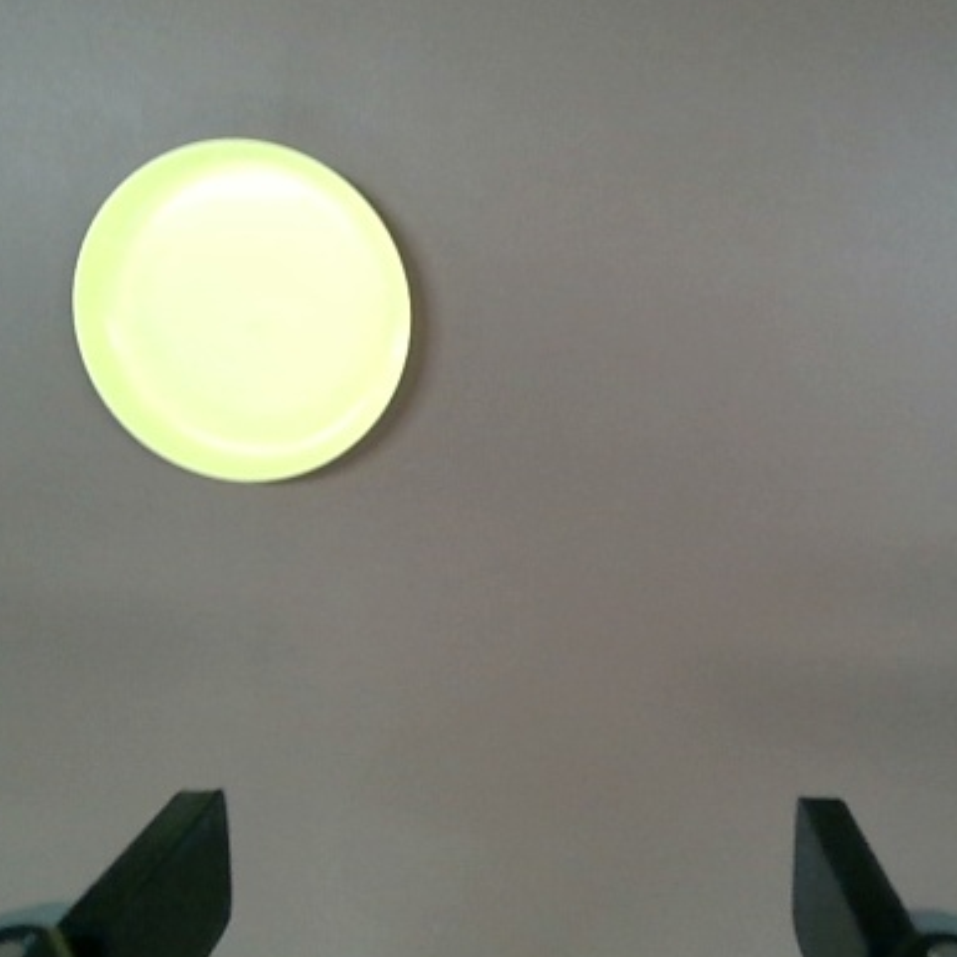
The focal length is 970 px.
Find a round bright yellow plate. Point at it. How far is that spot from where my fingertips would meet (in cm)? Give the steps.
Where the fingertips would meet: at (522, 821), depth ≈ 16.4 cm
Round bright yellow plate: at (239, 294), depth ≈ 53.5 cm
Ahead = object depth − fingertip depth = 53.5 − 16.4 = 37.1 cm
Right of the fingertips ≈ -18.2 cm
Down from the fingertips ≈ -15.8 cm
Straight-line distance = √(ahead² + right² + down²) = √(37.1² + (-18.2)² + (-15.8)²) = 44.2 cm
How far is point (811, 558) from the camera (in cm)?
56.7
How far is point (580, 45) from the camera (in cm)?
51.7
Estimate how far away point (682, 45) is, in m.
0.52
